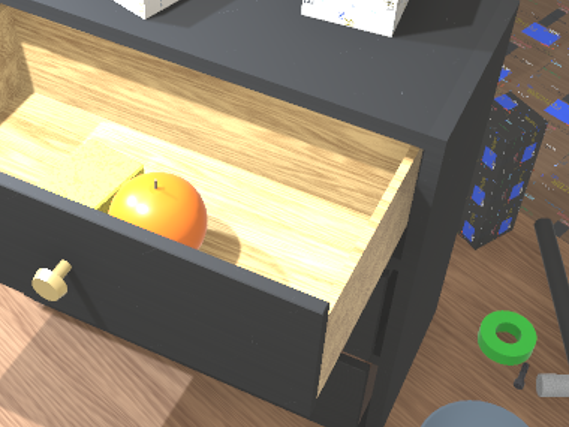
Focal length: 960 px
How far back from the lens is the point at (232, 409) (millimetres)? 1113
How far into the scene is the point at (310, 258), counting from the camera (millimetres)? 853
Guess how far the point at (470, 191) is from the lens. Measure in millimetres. 1254
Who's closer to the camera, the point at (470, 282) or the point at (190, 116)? point at (190, 116)
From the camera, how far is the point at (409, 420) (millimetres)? 1116
